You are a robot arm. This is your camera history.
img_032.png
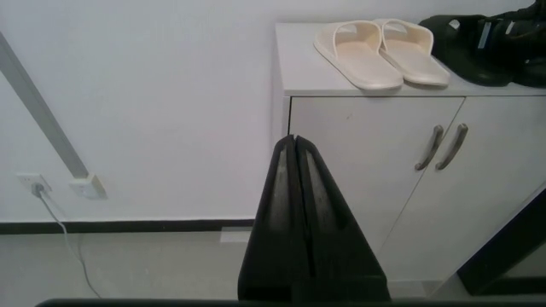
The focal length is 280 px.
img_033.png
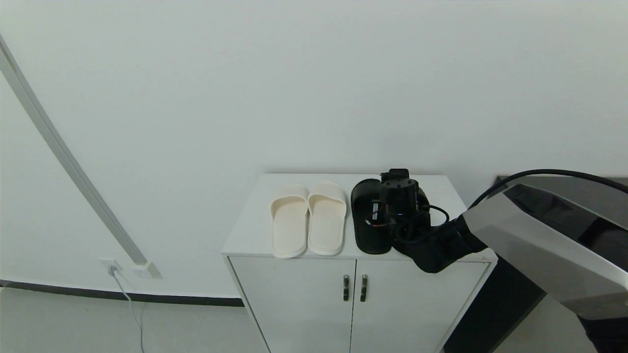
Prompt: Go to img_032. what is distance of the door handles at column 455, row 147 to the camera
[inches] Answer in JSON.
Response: {"estimate_in": 18.4}

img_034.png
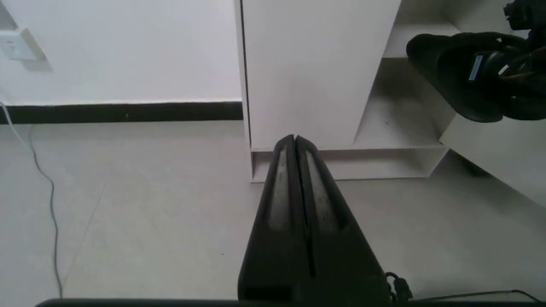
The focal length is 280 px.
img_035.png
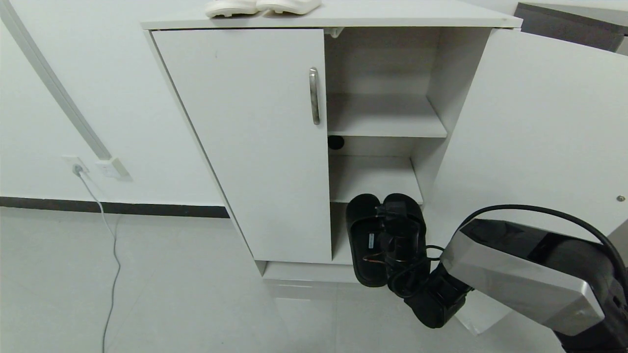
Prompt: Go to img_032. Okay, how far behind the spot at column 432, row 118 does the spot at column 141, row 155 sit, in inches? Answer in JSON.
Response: {"estimate_in": 16.0}

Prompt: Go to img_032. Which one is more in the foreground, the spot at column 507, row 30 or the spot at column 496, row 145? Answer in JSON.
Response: {"estimate": "spot at column 507, row 30"}

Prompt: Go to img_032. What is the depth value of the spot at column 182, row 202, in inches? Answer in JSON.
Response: {"estimate_in": 39.6}

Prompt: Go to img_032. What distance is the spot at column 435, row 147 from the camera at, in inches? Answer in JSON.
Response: {"estimate_in": 18.4}

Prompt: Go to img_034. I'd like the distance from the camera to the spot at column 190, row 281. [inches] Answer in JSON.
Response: {"estimate_in": 25.5}

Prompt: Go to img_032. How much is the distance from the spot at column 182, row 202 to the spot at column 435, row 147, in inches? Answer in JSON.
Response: {"estimate_in": 32.6}

